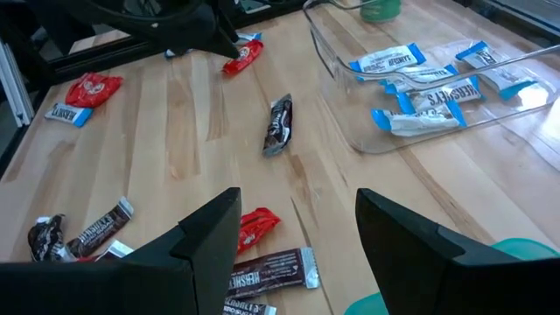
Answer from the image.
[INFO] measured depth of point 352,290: 21.4 cm.
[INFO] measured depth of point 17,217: 32.6 cm.
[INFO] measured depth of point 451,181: 25.7 cm.
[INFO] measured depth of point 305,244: 24.4 cm.
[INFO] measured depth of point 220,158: 32.8 cm.
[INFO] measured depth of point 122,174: 34.1 cm.
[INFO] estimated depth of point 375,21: 45.4 cm.
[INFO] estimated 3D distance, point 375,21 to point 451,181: 31.1 cm.
